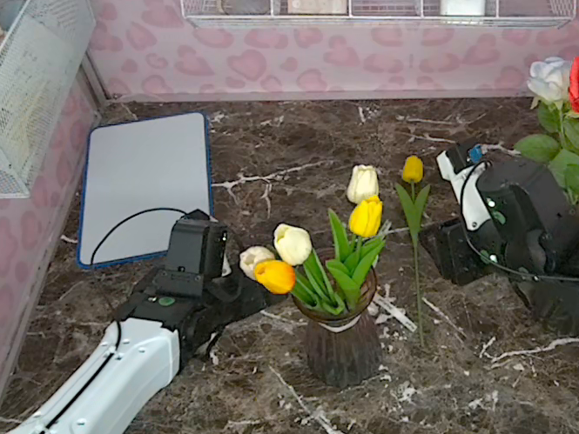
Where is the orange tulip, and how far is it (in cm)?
(273, 276), 64.9 cm
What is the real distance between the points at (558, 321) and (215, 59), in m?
0.750
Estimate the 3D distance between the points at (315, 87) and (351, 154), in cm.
18.8
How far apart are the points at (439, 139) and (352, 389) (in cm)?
47.1
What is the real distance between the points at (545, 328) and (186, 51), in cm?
78.4
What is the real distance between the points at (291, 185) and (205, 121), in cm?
22.8
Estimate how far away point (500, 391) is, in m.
0.880
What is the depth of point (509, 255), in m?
0.634
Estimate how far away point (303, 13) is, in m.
0.967
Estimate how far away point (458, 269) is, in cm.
68.2
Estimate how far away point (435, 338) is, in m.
0.926
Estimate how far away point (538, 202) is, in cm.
56.9
